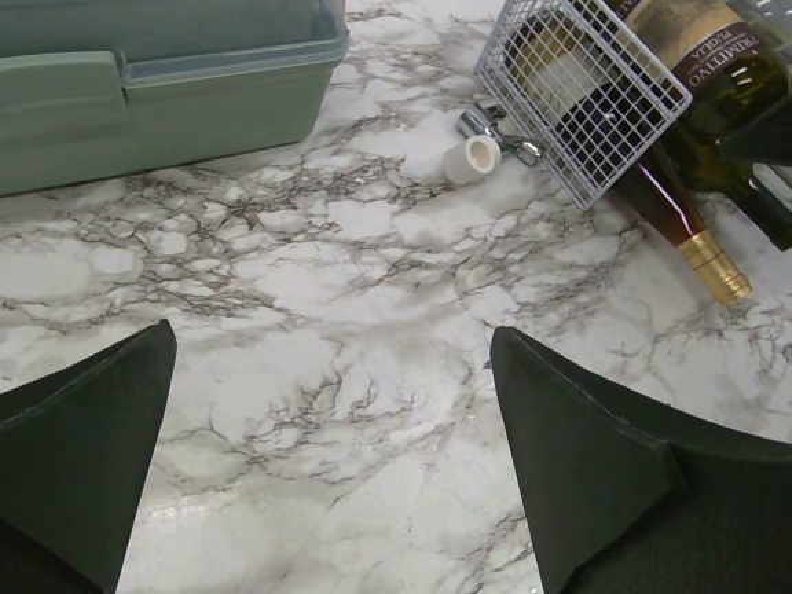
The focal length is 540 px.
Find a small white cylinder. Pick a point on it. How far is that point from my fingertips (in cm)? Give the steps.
Where the fingertips would meet: pixel (332, 339), depth ≈ 14.9 cm
Small white cylinder: pixel (476, 157), depth ≈ 47.8 cm
Ahead = object depth − fingertip depth = 47.8 − 14.9 = 32.9 cm
Right of the fingertips ≈ 11.3 cm
Down from the fingertips ≈ -11.9 cm
Distance = √(ahead² + right² + down²) = √(32.9² + 11.3² + (-11.9)²) = 36.8 cm
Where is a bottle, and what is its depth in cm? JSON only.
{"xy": [561, 72], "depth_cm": 50.8}
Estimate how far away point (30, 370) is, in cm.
35.6
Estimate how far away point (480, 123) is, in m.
0.520
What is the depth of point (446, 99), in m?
0.562
